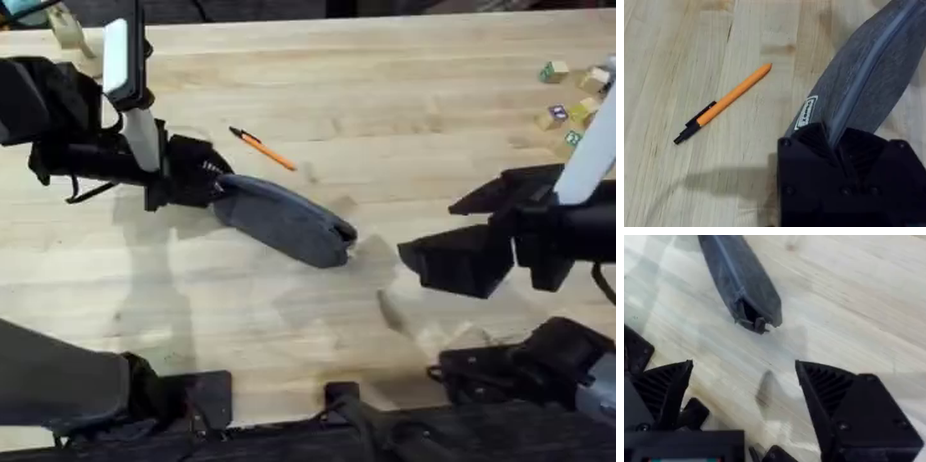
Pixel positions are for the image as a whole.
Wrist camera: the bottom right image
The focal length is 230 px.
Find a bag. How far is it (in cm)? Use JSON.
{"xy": [741, 279], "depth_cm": 33.1}
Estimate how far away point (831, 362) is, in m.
0.361
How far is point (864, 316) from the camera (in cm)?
35.0
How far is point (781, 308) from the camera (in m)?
0.394
